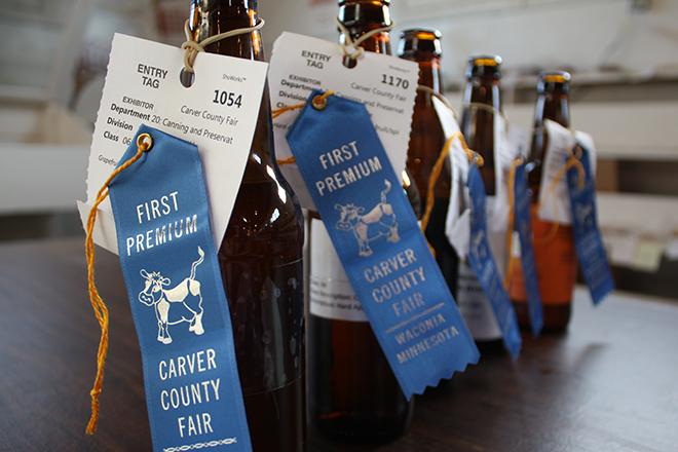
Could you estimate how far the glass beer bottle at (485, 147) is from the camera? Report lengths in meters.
0.621 m
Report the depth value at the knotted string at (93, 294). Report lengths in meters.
0.355 m
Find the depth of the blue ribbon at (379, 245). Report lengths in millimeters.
388 mm
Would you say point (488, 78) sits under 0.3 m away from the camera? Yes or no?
no
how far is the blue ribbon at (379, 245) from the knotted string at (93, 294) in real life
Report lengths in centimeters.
14.1 cm
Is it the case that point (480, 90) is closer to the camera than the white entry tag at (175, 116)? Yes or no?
no
